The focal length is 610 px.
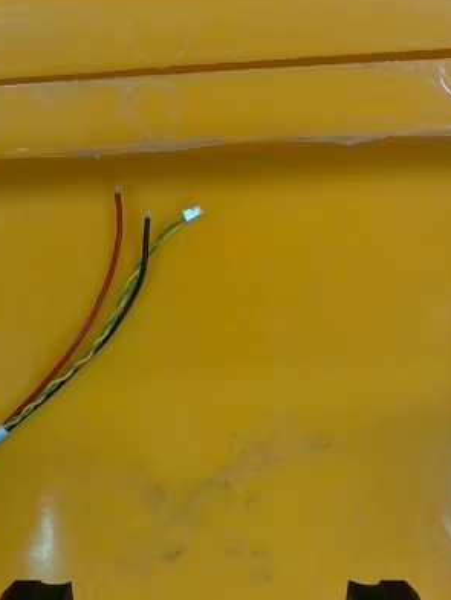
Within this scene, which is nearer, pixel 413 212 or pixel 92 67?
pixel 92 67

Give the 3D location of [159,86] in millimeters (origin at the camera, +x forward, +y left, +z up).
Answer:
(131, 14, 46)

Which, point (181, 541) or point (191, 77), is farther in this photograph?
point (181, 541)

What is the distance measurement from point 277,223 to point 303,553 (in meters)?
0.134

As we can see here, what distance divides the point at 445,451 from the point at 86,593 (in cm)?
15.7

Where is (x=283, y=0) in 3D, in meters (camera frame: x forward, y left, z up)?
(0.126, -0.012, 0.063)

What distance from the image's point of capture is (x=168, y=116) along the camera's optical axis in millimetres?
132

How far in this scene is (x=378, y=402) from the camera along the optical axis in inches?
8.81

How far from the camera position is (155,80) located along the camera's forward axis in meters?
0.130

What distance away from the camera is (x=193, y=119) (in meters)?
0.133

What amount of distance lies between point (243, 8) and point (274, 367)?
12.7 centimetres

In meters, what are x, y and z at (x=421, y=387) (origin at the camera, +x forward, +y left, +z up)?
(0.222, -0.072, -0.032)

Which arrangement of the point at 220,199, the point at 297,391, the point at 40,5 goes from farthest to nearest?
the point at 297,391
the point at 220,199
the point at 40,5

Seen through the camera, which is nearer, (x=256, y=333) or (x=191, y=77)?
(x=191, y=77)

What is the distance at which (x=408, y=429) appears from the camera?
0.227 metres

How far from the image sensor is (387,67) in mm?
130

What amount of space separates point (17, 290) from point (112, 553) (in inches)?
4.49

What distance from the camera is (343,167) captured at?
0.200 meters

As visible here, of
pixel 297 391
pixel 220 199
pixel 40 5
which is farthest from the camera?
pixel 297 391

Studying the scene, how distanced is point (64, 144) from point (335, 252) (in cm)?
10.6

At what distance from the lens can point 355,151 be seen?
19.8 centimetres

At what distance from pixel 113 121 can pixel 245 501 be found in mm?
160

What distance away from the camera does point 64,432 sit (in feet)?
0.742
